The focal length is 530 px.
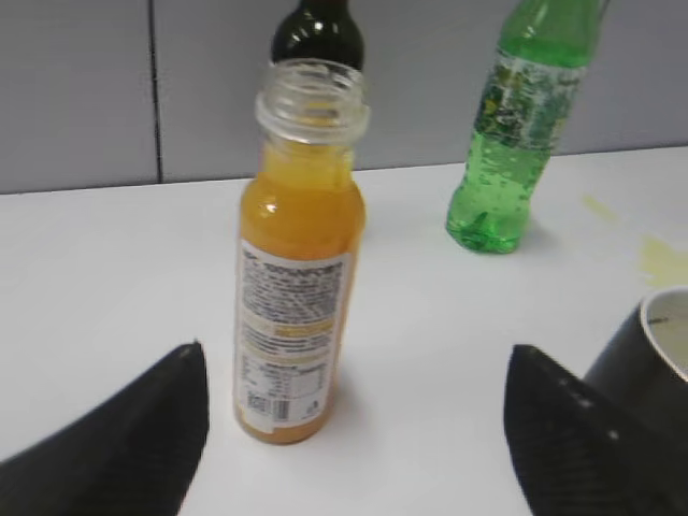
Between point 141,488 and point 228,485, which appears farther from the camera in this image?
point 228,485

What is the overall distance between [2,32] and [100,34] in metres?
0.062

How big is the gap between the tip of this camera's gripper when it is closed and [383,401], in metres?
0.195

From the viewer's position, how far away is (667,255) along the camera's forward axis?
0.461m

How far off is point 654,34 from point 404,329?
1.412 ft

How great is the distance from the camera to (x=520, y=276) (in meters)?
0.417

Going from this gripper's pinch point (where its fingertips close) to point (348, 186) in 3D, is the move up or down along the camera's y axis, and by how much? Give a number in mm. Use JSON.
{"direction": "up", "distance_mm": 55}

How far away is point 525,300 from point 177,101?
314 mm

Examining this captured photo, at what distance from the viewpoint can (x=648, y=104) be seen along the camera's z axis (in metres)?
0.603

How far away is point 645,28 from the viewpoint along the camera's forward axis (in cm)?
53.6

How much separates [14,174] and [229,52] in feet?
0.652

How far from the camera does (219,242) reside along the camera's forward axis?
0.417m

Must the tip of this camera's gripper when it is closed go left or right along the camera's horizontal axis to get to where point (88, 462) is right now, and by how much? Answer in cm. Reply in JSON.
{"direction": "left", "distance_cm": 3.7}

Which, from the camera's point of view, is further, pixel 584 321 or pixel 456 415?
pixel 584 321

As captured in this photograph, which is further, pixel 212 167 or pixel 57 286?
pixel 212 167

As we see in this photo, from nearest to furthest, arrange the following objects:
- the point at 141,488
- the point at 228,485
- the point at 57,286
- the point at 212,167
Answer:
1. the point at 141,488
2. the point at 228,485
3. the point at 57,286
4. the point at 212,167

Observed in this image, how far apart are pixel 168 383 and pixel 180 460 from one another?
1.7cm

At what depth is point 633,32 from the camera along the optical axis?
0.535 m

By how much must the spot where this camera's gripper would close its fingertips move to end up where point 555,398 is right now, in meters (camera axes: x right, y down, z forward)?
(0.034, -0.005, -0.026)

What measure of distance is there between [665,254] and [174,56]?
441 millimetres

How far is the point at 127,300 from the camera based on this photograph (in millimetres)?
354

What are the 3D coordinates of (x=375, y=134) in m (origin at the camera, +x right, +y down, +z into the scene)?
(0.028, -0.105, 0.512)

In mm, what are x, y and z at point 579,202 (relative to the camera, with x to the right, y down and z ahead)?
(230, -40, 524)

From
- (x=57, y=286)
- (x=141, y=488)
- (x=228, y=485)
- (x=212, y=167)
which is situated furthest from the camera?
(x=212, y=167)

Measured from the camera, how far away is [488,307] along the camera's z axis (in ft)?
1.256

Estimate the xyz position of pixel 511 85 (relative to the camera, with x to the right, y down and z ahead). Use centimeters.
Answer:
(11.2, -10.8, 36.4)

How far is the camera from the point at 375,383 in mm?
315
